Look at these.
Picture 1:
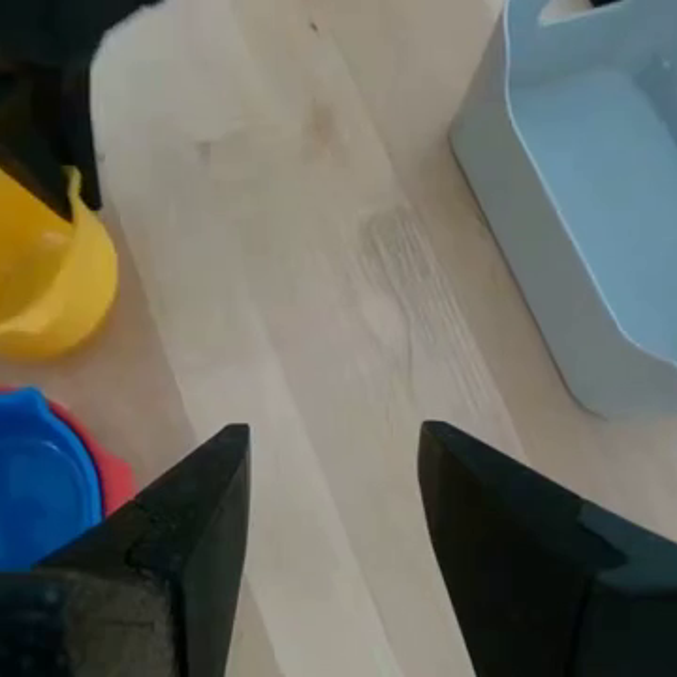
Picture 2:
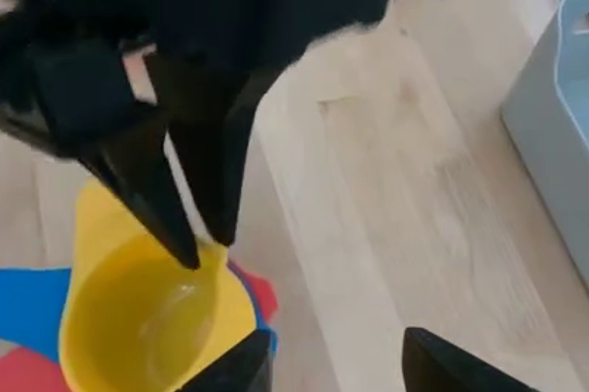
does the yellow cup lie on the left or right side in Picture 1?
left
